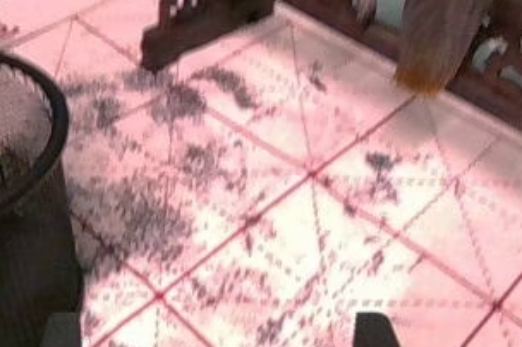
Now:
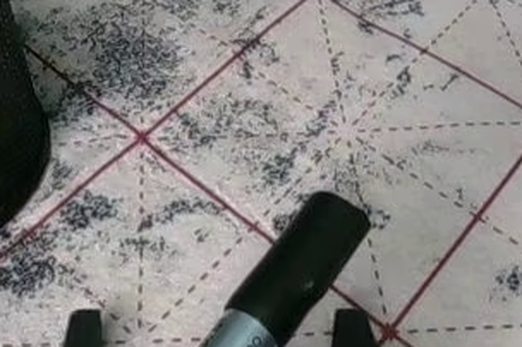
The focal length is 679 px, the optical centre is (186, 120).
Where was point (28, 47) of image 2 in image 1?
[71, 211]
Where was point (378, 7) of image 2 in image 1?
[361, 193]
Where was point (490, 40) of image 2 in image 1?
[452, 228]
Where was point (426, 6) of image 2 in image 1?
[401, 194]
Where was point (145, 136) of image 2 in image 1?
[161, 295]
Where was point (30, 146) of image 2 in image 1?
[68, 299]
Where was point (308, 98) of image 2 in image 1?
[297, 271]
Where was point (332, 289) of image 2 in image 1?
out of view
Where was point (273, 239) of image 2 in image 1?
out of view
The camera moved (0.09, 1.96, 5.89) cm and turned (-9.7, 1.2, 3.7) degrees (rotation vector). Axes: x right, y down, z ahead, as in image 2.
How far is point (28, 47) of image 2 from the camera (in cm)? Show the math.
In image 1: (71, 211)
Lens distortion: small
Corrected for the turn = (71, 211) rotated by (9.7, -1.2, -3.7) degrees = (60, 103)
Disparity in y = 103 - 47 = 56 px
Pixels from centre = 103 - 120 = -17 px
Depth = (focal length * move down - pixels from centre * move ahead) / disparity = (679 * 1.96 - (-17) * 5.89) / 56 = (1330.84 - (-100.13)) / 56 = 1430.97 / 56 = 25.6 cm
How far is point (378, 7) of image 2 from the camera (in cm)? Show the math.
In image 1: (361, 193)
Lens distortion: small
Corrected for the turn = (361, 193) rotated by (9.7, -1.2, -3.7) degrees = (346, 67)
Disparity in y = 67 - 7 = 60 px
Pixels from centre = 67 - 120 = -53 px
Depth = (focal length * move down - pixels from centre * move ahead) / disparity = (679 * 1.96 - (-53) * 5.89) / 60 = (1330.84 - (-312.17)) / 60 = 1643.01 / 60 = 27.4 cm
